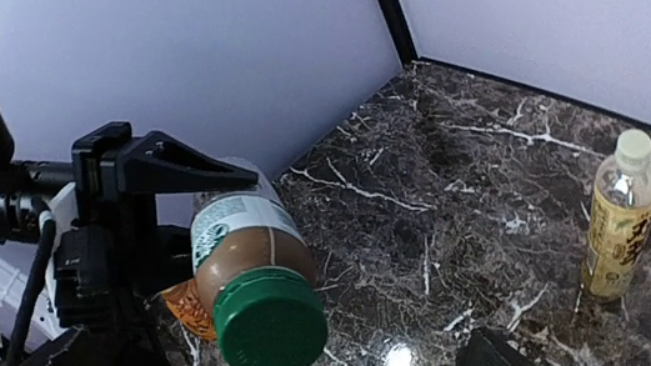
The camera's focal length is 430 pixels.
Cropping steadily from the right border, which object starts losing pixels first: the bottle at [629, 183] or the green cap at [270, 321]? the bottle
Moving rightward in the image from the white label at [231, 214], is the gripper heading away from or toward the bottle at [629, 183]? toward
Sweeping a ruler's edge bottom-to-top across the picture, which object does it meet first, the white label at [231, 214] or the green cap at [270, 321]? the green cap
